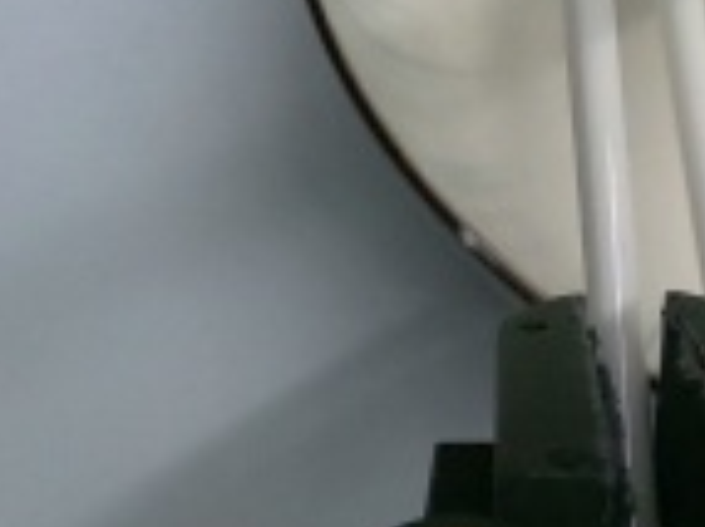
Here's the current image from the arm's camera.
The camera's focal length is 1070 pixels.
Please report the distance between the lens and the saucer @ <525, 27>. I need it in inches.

6.7 inches.

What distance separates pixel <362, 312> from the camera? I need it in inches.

6.0 inches.

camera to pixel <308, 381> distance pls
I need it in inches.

5.8 inches.

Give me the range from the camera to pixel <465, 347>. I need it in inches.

5.9 inches.

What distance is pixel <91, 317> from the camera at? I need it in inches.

6.0 inches.

